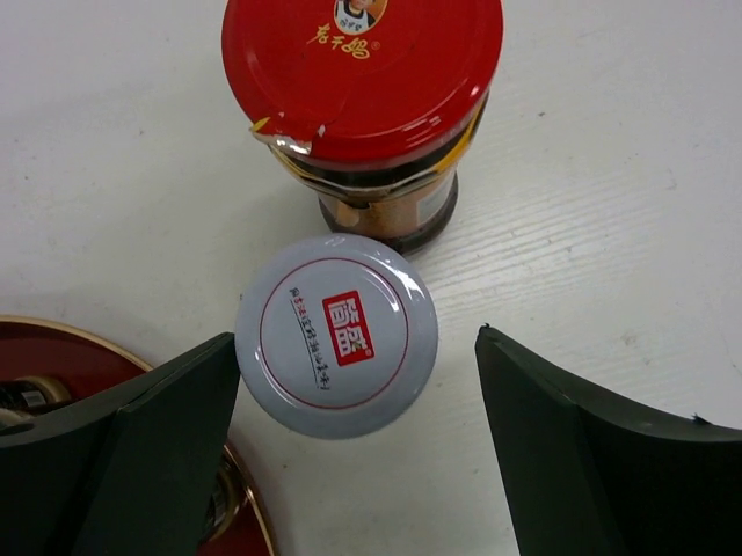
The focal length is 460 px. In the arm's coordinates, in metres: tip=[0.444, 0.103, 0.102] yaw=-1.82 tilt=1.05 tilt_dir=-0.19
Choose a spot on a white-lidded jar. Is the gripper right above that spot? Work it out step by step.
White-lidded jar: at (335, 337)
Where the gripper would land: (357, 341)
Error right in the picture ≈ -0.004 m
Error up in the picture ≈ 0.001 m
Picture right, in the arm's axes = (cos(yaw), sin(yaw)) = (cos(-1.82), sin(-1.82)) = (-0.247, -0.969)
Picture up, in the arm's axes = (-sin(yaw), cos(yaw)) = (0.969, -0.247)
Move = error right × picture right + error up × picture up = -0.004 × (-0.247, -0.969) + 0.001 × (0.969, -0.247) = (0.002, 0.004) m
Goal = tip + move = (0.444, 0.103) + (0.002, 0.004) = (0.446, 0.107) m
Length of the move = √(0.002² + 0.004²) = 0.004 m
Lined up (within 0.02 m)? 0.004 < 0.02, so yes
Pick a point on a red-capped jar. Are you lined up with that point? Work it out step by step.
Red-capped jar: at (361, 81)
Where the gripper would land: (357, 341)
Error right in the picture ≈ 0.009 m
Error up in the picture ≈ 0.054 m
Picture right, in the arm's axes = (cos(yaw), sin(yaw)) = (cos(-1.82), sin(-1.82)) = (-0.247, -0.969)
Picture up, in the arm's axes = (-sin(yaw), cos(yaw)) = (0.969, -0.247)
Move = error right × picture right + error up × picture up = 0.009 × (-0.247, -0.969) + 0.054 × (0.969, -0.247) = (0.050, -0.022) m
Goal = tip + move = (0.444, 0.103) + (0.050, -0.022) = (0.494, 0.081) m
Length of the move = √(0.050² + (-0.022)²) = 0.055 m
Lined up (within 0.02 m)? 0.055 ≥ 0.02, so no
